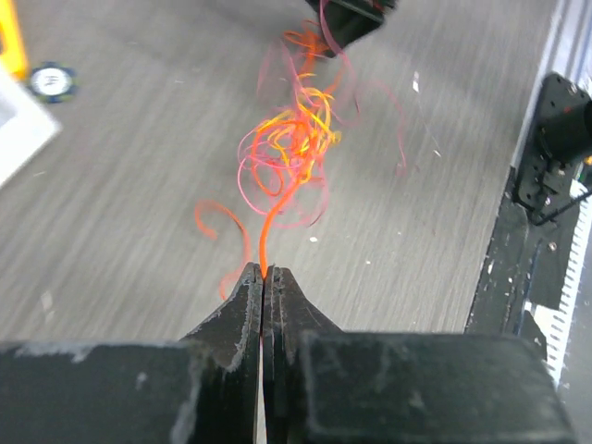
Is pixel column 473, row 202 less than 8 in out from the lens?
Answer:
no
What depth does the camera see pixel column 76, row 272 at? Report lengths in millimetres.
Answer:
329 mm
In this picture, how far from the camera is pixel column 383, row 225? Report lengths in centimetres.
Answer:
42.8 cm
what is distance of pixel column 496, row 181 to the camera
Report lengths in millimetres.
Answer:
487 mm
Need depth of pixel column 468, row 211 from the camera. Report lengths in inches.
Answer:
18.3 in
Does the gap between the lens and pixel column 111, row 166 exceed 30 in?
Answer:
no
